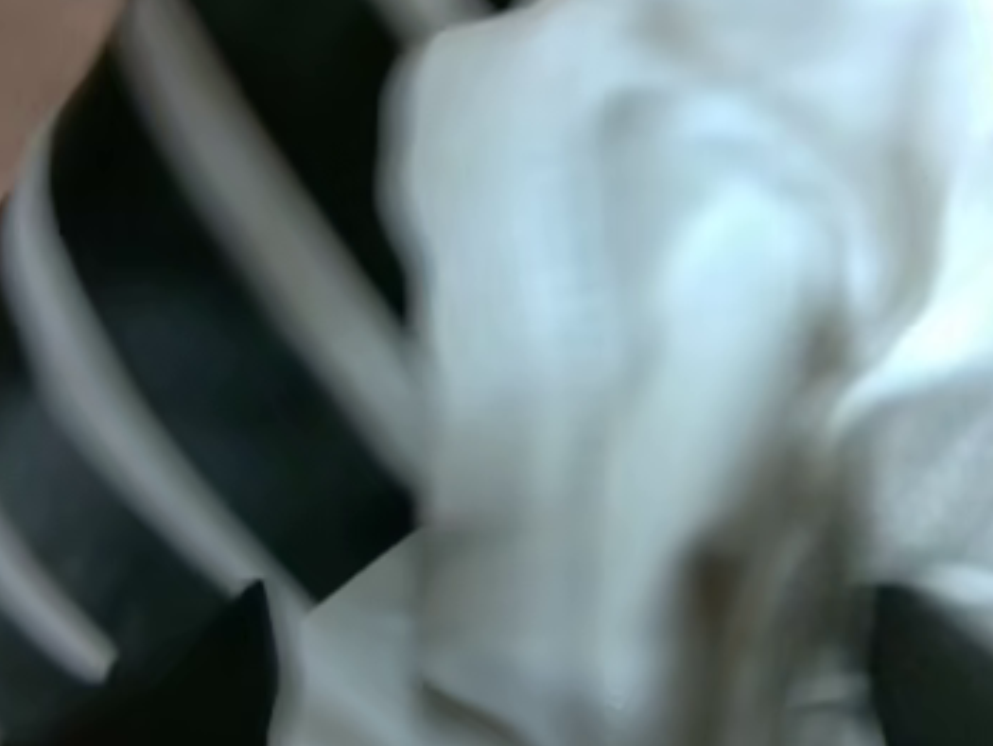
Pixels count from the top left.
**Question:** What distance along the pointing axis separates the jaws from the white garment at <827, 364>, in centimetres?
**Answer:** 2.0

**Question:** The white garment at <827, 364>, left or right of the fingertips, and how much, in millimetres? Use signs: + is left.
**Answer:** -26

